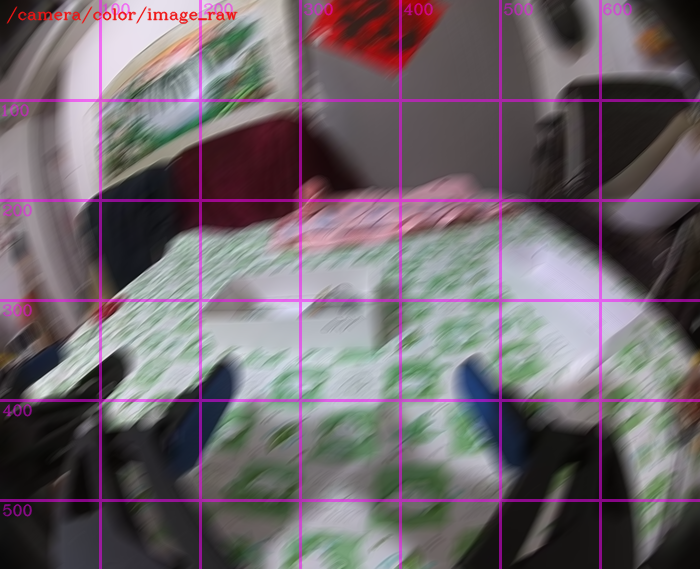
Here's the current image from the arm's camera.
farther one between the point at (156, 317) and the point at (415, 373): The point at (156, 317)
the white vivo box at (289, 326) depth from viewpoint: 0.236 m
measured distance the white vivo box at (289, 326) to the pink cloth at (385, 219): 0.337 m
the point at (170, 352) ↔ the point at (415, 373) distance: 0.277 m
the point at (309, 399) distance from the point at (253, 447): 0.059 m
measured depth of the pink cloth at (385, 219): 0.502 m
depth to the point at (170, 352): 0.269 m
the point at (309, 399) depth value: 0.200 m
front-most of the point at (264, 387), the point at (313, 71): The point at (264, 387)
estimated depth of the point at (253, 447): 0.163 m
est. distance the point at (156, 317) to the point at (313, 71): 0.806 m
